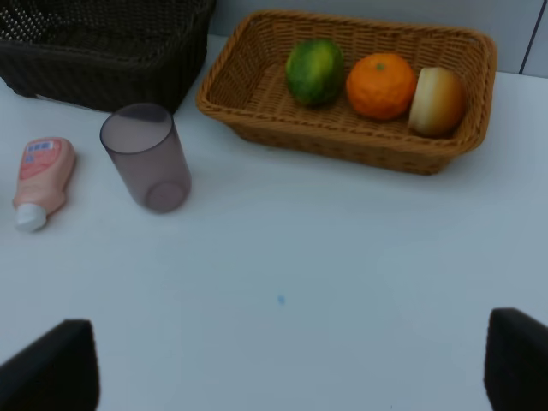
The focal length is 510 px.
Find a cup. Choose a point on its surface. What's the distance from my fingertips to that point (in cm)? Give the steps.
Where the fingertips would meet: at (292, 341), depth ≈ 12.0 cm
Cup: at (147, 157), depth ≈ 42.0 cm
Forward = object depth - fingertip depth = 42.0 - 12.0 = 30.0 cm
Right of the fingertips ≈ -10.6 cm
Down from the fingertips ≈ -7.3 cm
Total distance = √(forward² + right² + down²) = √(30.0² + (-10.6)² + (-7.3)²) = 32.6 cm
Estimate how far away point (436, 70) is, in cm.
47.8
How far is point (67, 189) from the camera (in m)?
0.508
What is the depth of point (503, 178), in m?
0.483
